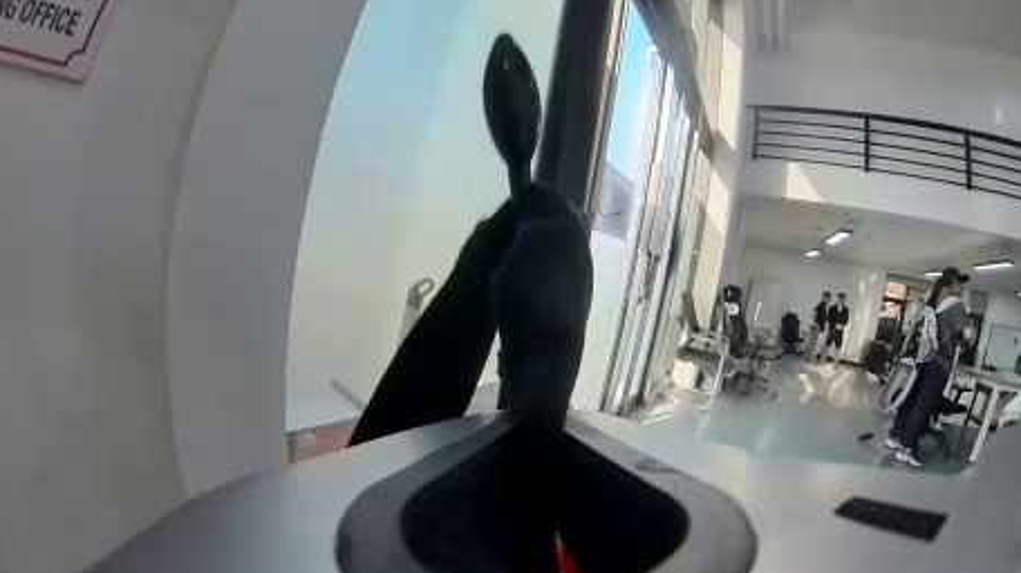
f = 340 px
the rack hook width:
1.9 cm.
